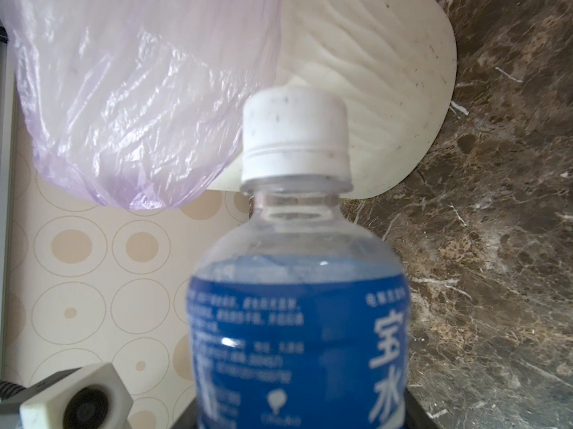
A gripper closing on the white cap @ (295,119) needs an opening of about 1.1 in.
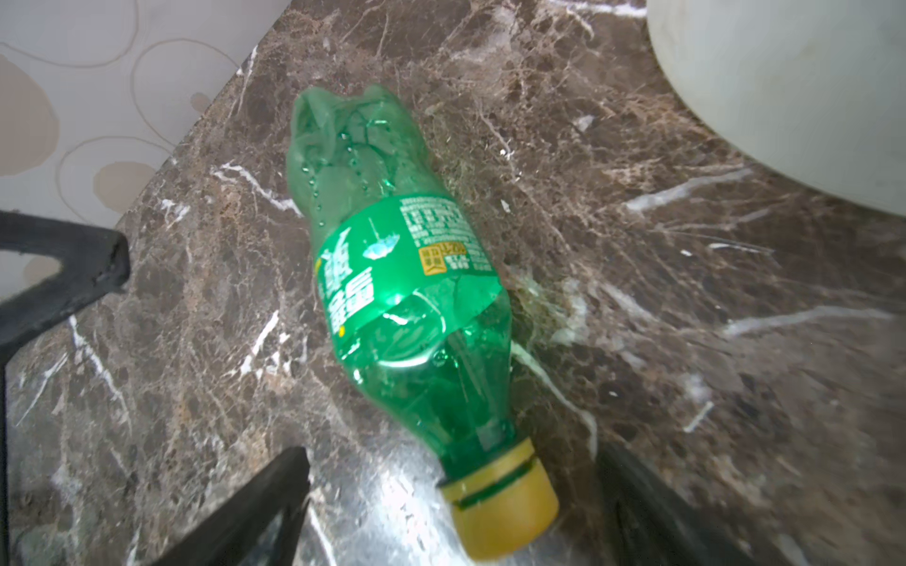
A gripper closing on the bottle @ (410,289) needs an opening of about 2.2 in.
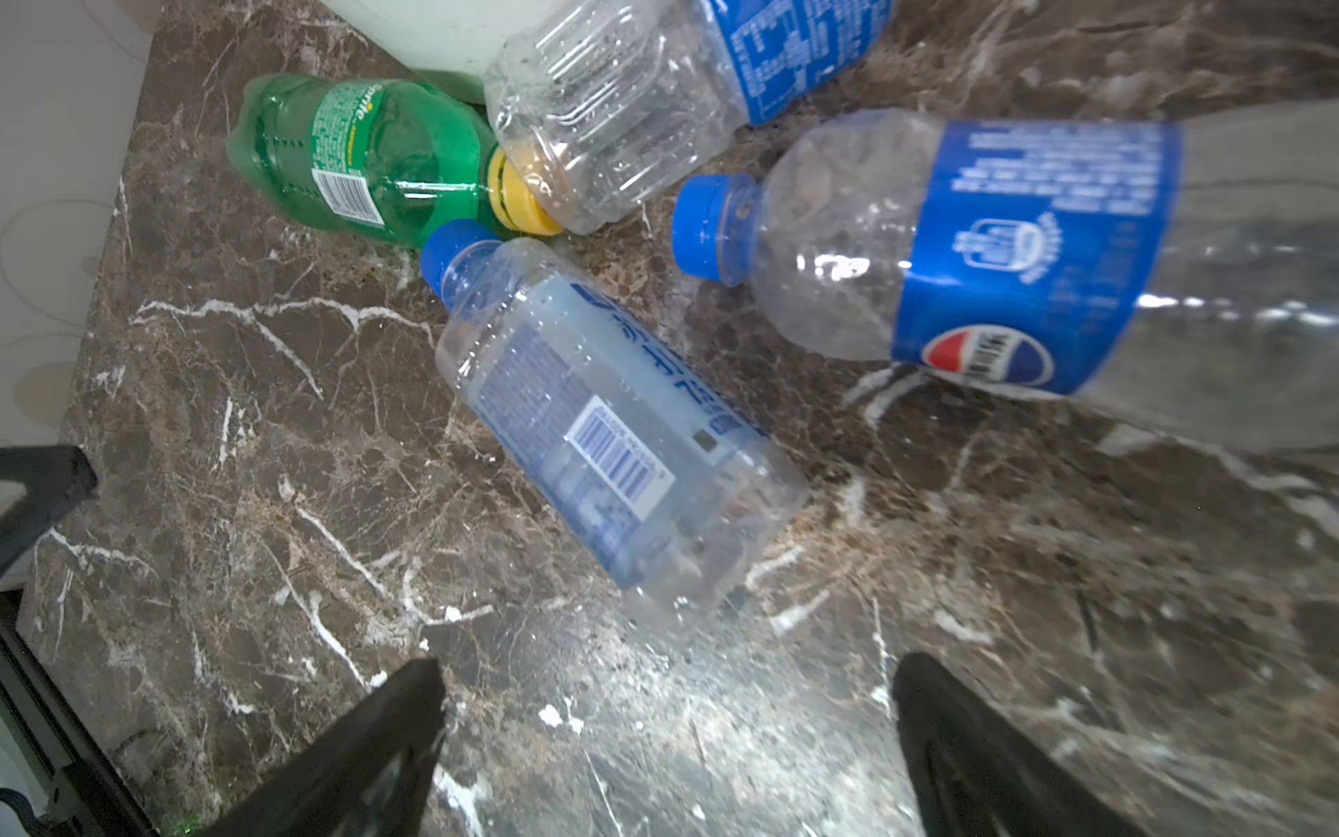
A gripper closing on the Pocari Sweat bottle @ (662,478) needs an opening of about 2.2 in.
